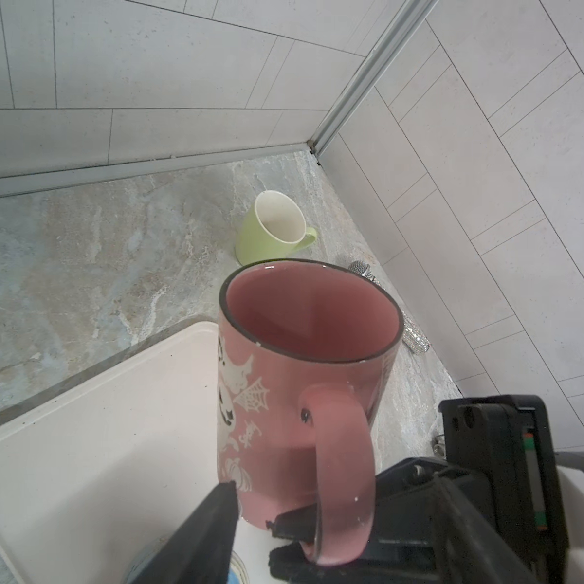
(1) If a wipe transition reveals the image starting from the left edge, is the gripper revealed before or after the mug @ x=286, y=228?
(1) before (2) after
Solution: 2
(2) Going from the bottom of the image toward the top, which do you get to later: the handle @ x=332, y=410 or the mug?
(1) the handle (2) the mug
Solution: 2
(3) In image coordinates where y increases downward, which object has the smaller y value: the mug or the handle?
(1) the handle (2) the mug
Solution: 2
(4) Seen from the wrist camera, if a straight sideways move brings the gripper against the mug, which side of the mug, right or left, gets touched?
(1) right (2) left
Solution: 1
